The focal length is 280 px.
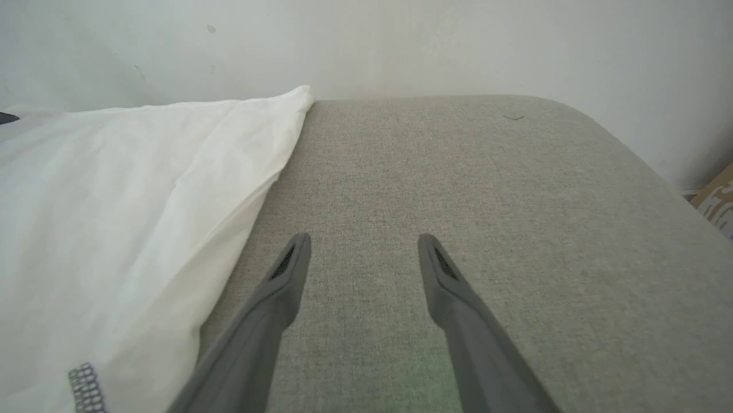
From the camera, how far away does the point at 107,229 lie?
0.16 metres

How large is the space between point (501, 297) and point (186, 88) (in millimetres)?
484

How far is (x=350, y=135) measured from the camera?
9.23 inches

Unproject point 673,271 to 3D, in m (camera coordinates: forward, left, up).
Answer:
(0.147, -0.170, -0.035)

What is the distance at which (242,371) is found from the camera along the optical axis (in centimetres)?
6.0

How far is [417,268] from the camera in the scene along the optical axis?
0.14 metres

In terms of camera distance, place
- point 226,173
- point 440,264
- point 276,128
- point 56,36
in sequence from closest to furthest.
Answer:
1. point 440,264
2. point 226,173
3. point 276,128
4. point 56,36

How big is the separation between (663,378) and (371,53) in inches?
16.16

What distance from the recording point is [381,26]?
0.36m

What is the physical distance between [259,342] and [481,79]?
0.46 metres

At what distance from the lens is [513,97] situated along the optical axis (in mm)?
319

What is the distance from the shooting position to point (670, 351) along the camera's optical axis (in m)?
0.12

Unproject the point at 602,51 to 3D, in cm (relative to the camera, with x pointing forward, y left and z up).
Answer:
(38.8, -34.2, 22.0)

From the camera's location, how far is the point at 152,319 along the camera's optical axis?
116mm

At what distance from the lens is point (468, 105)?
0.29 metres

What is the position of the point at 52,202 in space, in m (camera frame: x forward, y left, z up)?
(0.175, 0.200, 0.003)

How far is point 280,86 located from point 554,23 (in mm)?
386

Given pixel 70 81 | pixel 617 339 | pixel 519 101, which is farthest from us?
pixel 70 81

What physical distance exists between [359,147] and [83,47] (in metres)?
0.44

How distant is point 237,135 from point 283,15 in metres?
0.22

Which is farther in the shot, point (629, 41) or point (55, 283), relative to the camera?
point (629, 41)

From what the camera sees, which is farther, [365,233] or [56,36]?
[56,36]

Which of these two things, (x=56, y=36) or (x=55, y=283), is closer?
(x=55, y=283)
